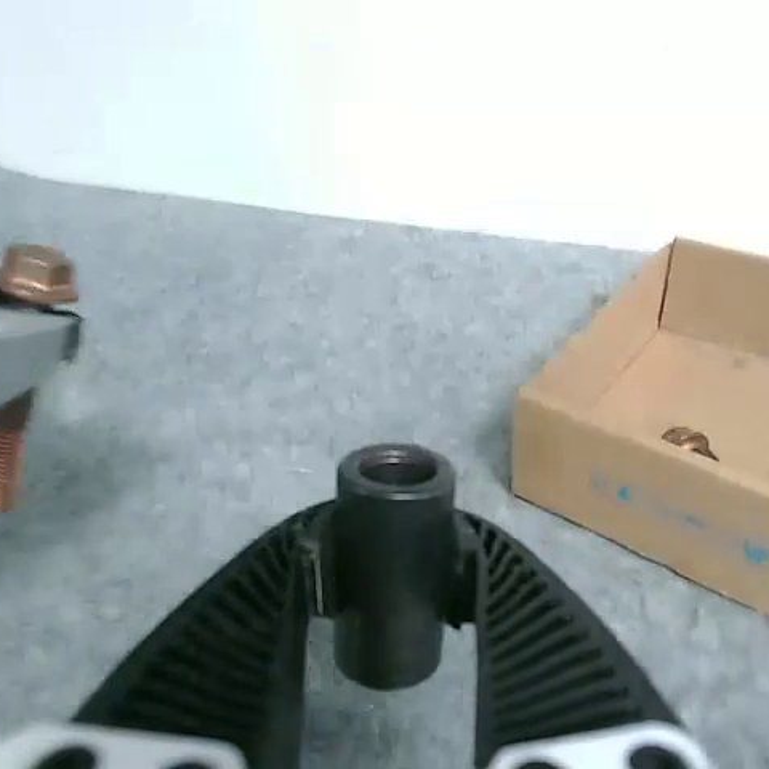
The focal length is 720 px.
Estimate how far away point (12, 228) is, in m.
0.55
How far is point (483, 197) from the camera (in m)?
0.48
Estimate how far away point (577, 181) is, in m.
0.45
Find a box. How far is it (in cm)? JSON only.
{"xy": [654, 487], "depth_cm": 24.2}
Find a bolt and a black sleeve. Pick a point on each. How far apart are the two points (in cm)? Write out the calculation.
Bolt: pixel (29, 276), depth ≈ 17.9 cm
Black sleeve: pixel (394, 577), depth ≈ 11.2 cm
Offset across the image ≈ 10.9 cm
Depth offset = 17.9 - 11.2 = 6.7 cm
Total distance = sqrt(offset across the image^2 + depth offset^2) = sqrt(10.9^2 + 6.7^2) = 12.8 cm
